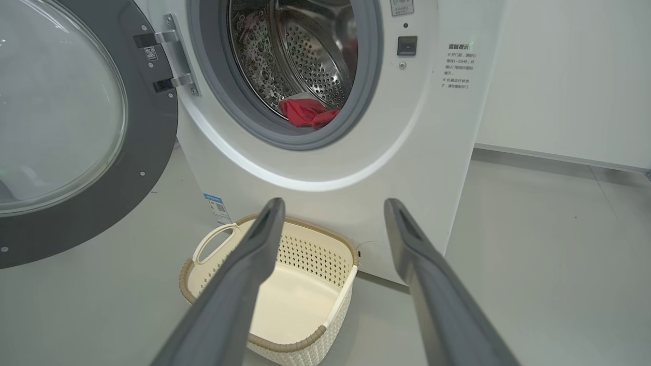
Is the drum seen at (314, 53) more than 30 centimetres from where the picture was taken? yes
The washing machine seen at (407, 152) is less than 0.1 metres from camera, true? no
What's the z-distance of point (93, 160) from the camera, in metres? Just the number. 0.337
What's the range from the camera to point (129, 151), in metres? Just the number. 0.373
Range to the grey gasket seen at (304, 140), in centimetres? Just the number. 40.5
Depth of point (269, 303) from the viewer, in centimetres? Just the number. 49.5
